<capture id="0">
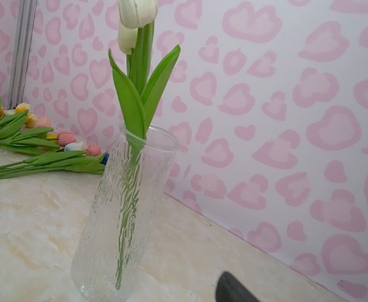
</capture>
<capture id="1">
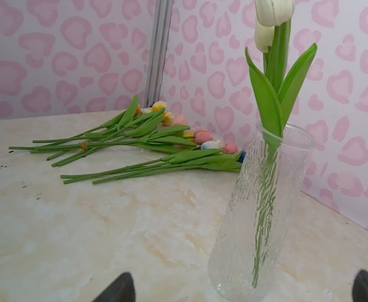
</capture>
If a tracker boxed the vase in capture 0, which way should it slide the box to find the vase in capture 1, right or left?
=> right
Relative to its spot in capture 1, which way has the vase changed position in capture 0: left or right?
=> left
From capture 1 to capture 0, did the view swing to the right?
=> yes
